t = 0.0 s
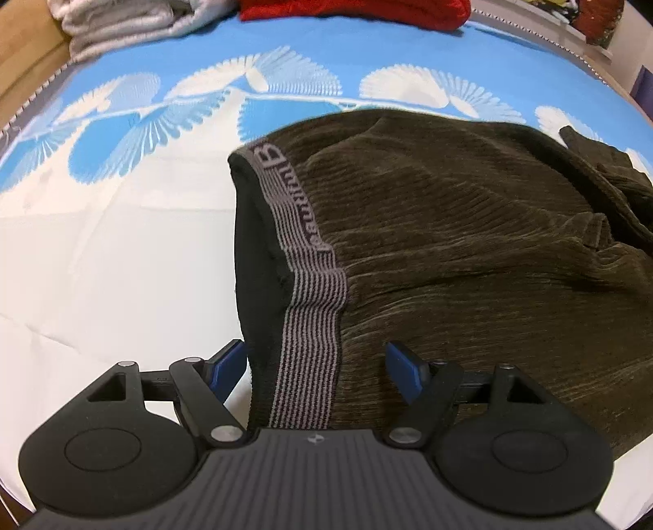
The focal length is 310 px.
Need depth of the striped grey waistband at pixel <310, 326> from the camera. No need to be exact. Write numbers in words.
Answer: nineteen centimetres
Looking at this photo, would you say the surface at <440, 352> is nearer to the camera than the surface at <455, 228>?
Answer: yes
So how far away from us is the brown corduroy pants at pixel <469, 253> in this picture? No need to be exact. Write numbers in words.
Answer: twenty-two centimetres
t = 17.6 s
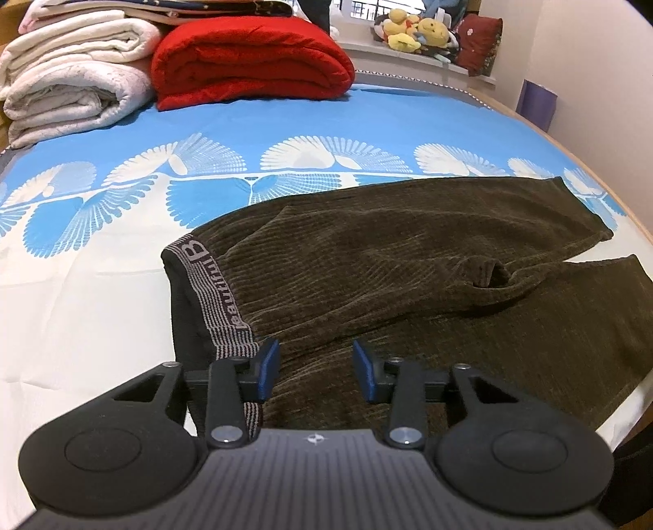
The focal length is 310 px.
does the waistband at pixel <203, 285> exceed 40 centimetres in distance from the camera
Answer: no
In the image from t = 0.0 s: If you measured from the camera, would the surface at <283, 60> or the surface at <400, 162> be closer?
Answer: the surface at <400, 162>
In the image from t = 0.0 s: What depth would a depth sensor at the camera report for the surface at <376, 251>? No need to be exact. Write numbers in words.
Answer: twenty-three centimetres
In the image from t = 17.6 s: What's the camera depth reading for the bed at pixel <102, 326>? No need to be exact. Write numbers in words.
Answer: twenty-six centimetres
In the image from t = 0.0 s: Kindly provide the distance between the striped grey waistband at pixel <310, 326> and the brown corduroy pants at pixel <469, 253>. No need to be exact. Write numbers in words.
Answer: fourteen centimetres
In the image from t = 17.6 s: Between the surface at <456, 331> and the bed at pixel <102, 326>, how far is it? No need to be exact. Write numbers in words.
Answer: thirty-seven centimetres
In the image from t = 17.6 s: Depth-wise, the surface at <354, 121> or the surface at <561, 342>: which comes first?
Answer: the surface at <561, 342>
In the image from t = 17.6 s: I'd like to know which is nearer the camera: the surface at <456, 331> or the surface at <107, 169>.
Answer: the surface at <456, 331>
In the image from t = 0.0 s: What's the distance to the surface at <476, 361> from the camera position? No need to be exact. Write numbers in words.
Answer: nineteen centimetres
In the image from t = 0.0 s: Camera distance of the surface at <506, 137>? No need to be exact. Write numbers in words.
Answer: thirty-two centimetres
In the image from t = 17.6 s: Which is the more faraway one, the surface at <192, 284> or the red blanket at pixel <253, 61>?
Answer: the red blanket at pixel <253, 61>
